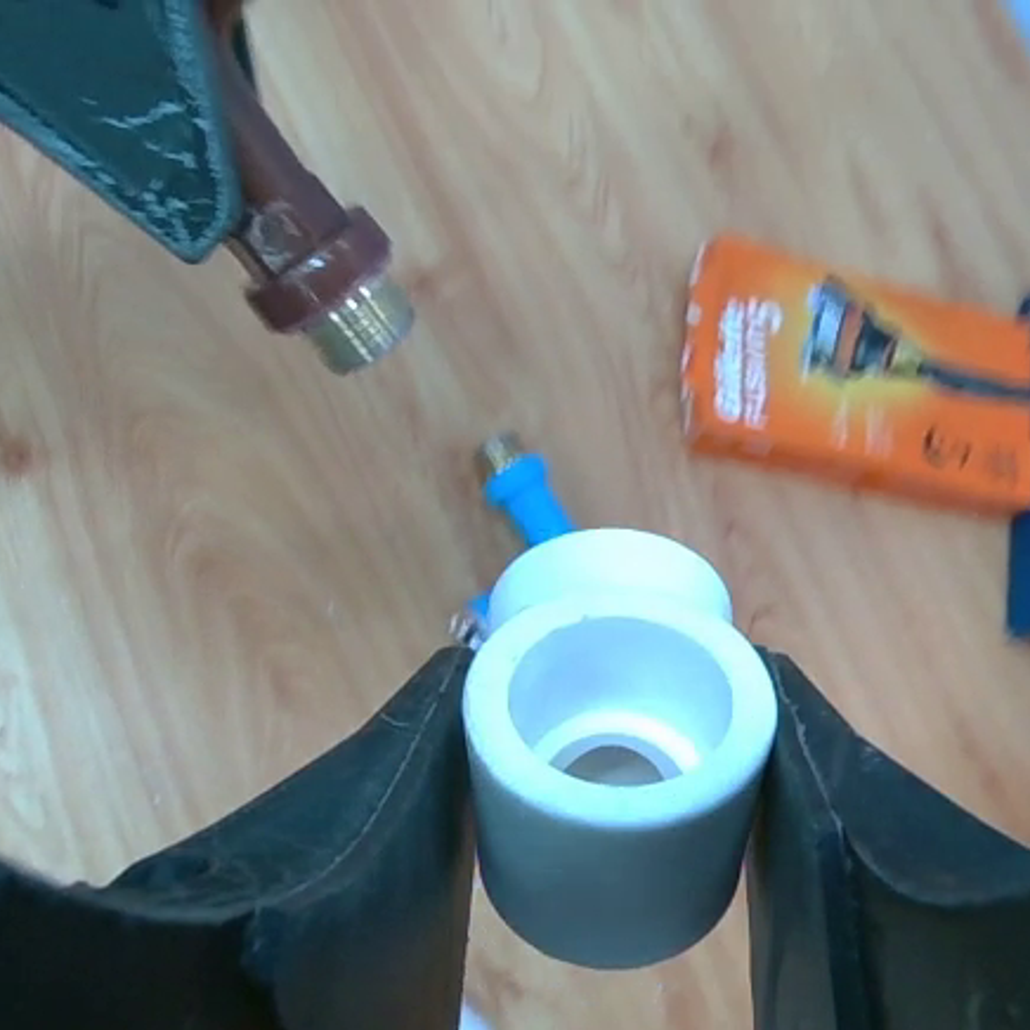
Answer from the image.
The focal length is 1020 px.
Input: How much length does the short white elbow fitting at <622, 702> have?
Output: 5.4 cm
